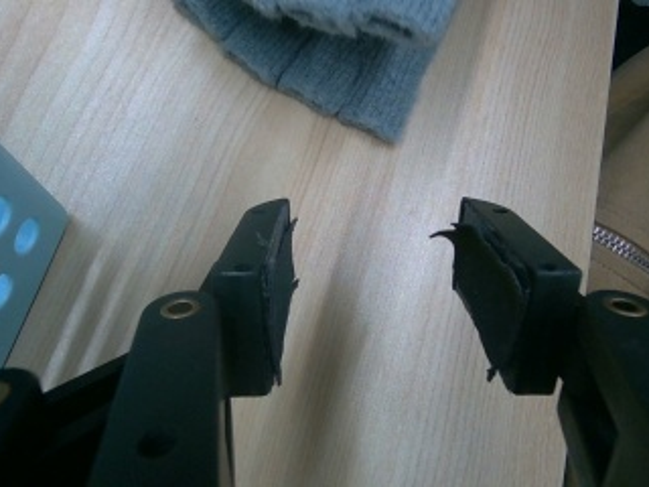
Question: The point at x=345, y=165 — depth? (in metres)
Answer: approximately 0.157 m

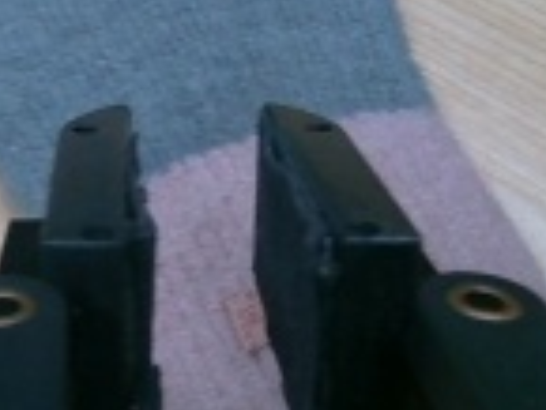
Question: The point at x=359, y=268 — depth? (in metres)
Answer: approximately 0.076 m

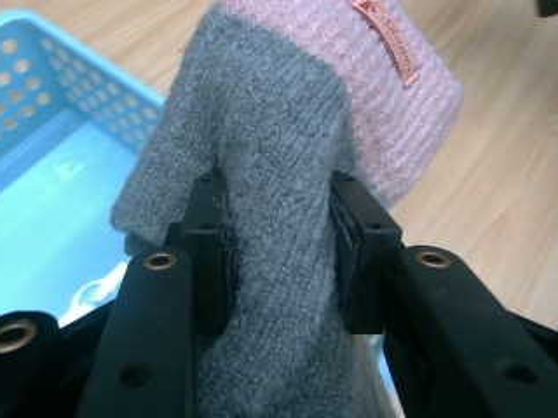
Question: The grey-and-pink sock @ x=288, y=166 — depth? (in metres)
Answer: approximately 0.095 m

